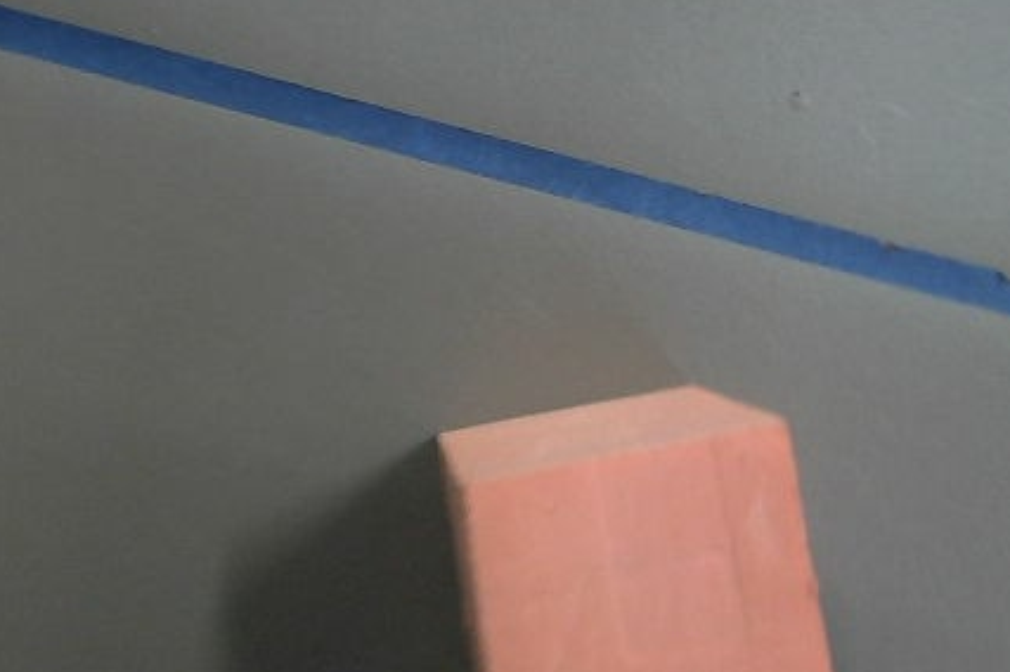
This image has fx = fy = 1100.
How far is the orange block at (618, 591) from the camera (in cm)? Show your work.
Actual size ≈ 6.4 cm
Opposite edges: (470, 618), (810, 556)
Size in pixels = √((810 - 470)² + (618 - 556)²) = 346 px
Depth = focal length × actual size / size in pixels = 1100 × 6.4 / 346 = 20.3 cm
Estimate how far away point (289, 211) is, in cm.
25.7
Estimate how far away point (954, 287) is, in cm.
26.5
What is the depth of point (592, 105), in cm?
26.2
